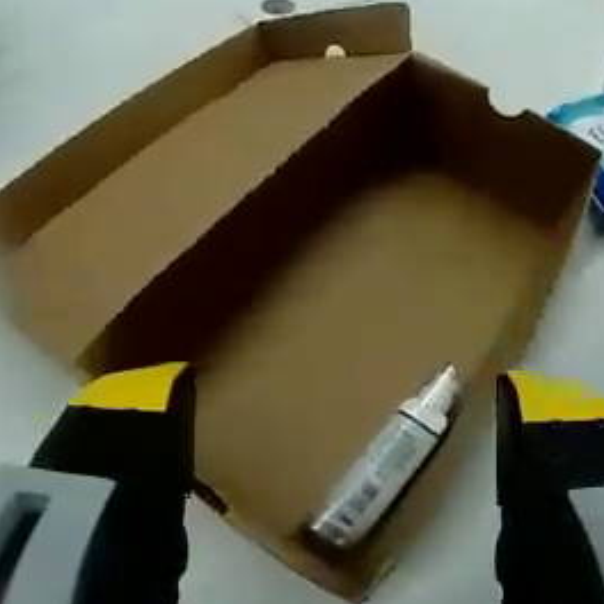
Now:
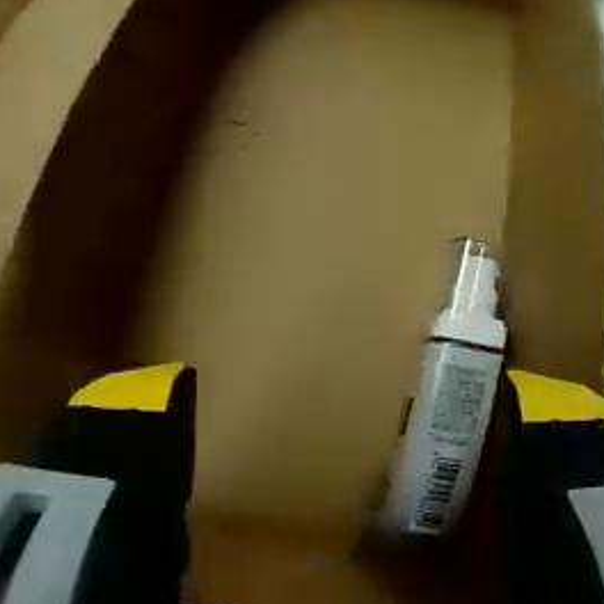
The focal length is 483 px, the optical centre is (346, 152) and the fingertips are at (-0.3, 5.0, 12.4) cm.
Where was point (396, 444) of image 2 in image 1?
[347, 469]
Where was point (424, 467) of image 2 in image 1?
[358, 483]
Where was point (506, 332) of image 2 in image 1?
[446, 427]
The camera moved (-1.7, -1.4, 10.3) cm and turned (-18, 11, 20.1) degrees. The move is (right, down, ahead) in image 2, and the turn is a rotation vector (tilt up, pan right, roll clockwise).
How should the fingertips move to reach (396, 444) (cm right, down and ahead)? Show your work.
Same point in image 1: (347, 469)
Lens distortion: too large to triangulate
Estimated depth ≈ 14.9 cm
Right of the camera ≈ 1.8 cm
Down from the camera ≈ 10.5 cm
Offset = (right, down, depth) - fingertips = (1.8, 10.5, 14.9) - (-0.3, 5.0, 12.4) = (2.1, 5.5, 2.5) cm
Would closing now pinch that exact spot? no
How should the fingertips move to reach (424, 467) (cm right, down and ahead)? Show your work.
Same point in image 1: (358, 483)
Lens distortion: too large to triangulate
Estimated depth ≈ 13.4 cm
Right of the camera ≈ 2.6 cm
Down from the camera ≈ 10.5 cm
Offset = (right, down, depth) - fingertips = (2.6, 10.5, 13.4) - (-0.3, 5.0, 12.4) = (2.9, 5.5, 1.0) cm
Would closing now pinch that exact spot? no
